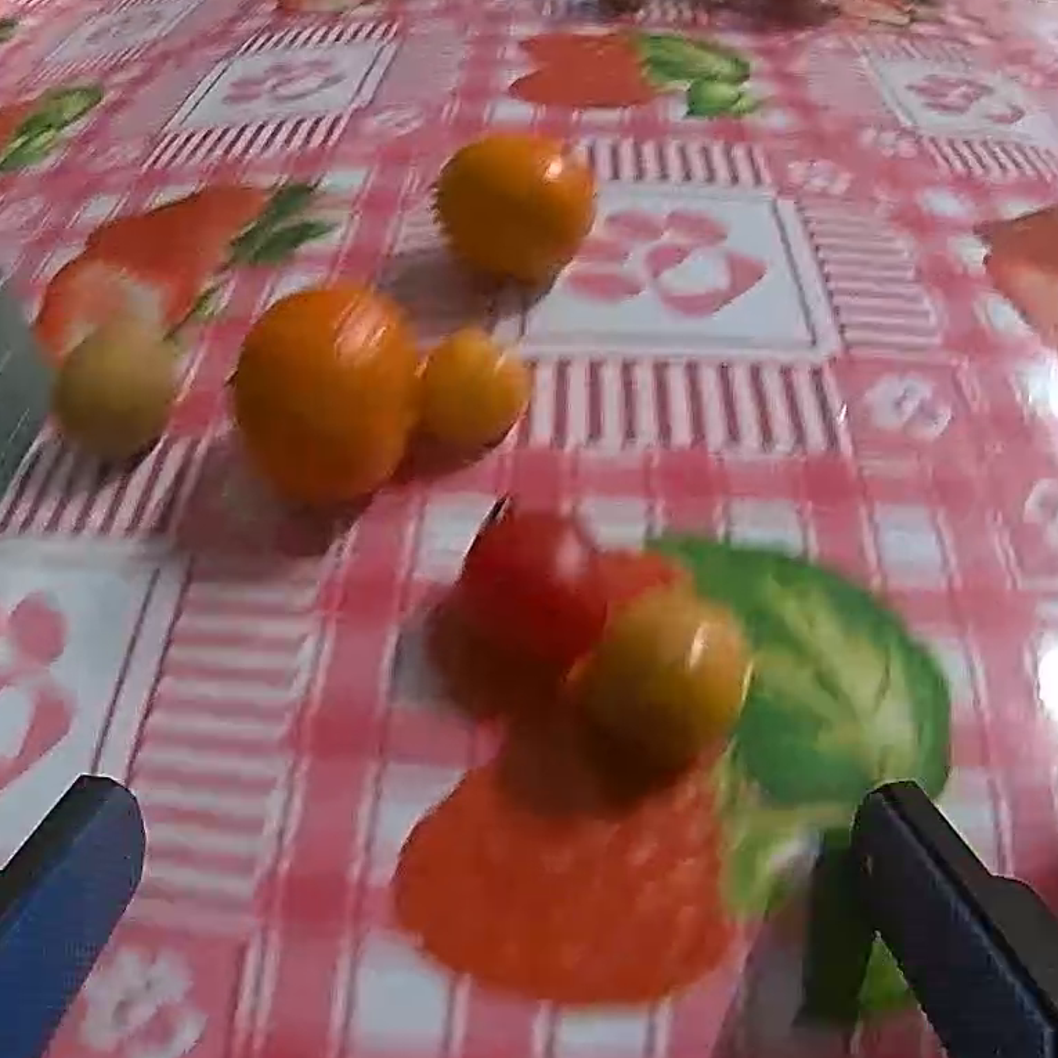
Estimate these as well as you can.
Where would you grab the yellowish fruit near (119, 376), its right or left side, to pull it in toward the middle of the image? Answer: right
If the image were rotated by 180 degrees, would the red cherry tomato near (534, 595) lie to the left or right of the yellowish fruit near (119, 376)? Answer: left
If the large orange near (327, 389) started tipping sideways toward the red cherry tomato near (534, 595), which side of the large orange near (327, 389), right or left as the camera sees it, would need a brace? Answer: right
To centre the large orange near (327, 389) in the shot, which way should the camera pan, right or left? Answer: left
